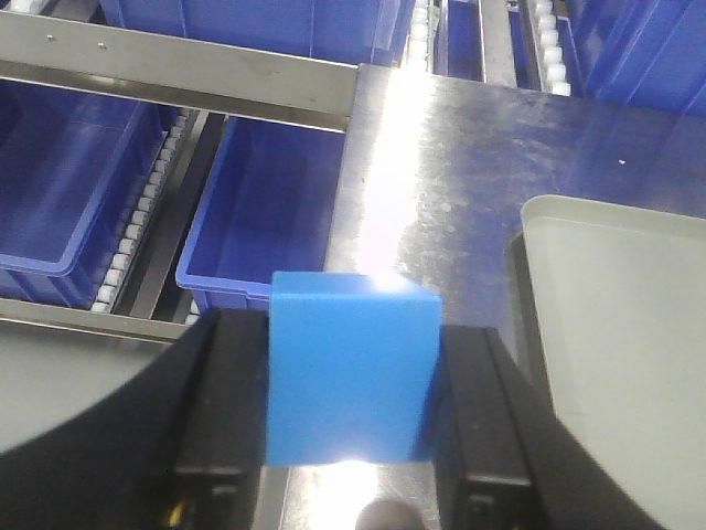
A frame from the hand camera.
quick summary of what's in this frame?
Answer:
A black gripper holds a bright blue block over a shiny metal surface, with blue bins and roller rails on one side and a pale grey tray on the other.
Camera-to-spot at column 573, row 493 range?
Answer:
Around 7.0 centimetres.
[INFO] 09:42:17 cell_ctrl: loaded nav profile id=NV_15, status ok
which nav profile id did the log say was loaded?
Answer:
The log shows nav profile NV_15 was loaded.
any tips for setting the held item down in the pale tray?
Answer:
Lower it gently, then open the jaws.
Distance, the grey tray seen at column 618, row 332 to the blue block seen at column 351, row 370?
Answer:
Just about 30.0 centimetres.
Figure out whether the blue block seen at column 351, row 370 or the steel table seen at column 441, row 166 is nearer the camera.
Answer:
It looks like the blue block is nearer.
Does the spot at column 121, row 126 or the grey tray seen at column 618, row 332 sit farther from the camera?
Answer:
The spot at column 121, row 126.
